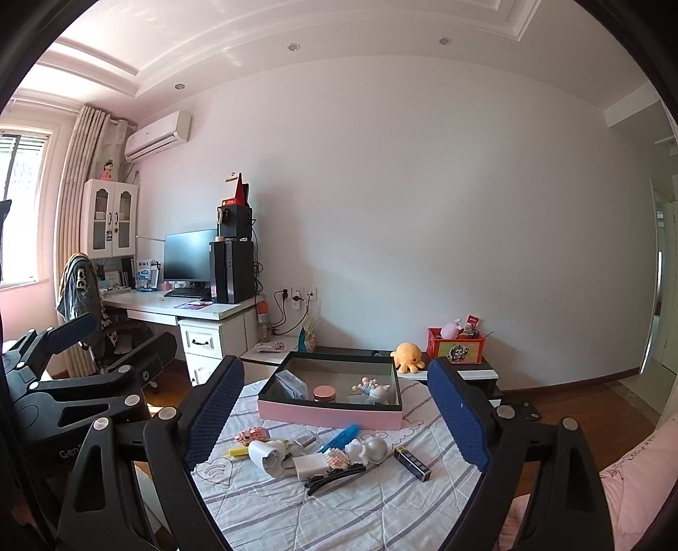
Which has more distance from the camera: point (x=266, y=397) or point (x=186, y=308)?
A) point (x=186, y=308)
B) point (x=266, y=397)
A
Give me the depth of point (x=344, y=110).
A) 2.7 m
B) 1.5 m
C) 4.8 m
B
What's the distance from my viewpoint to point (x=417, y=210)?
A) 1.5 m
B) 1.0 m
A
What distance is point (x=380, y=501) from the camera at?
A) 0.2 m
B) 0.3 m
B
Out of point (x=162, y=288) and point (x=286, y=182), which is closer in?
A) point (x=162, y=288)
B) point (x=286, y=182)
B
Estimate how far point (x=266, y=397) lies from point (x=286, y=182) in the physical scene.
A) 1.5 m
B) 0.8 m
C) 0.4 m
A
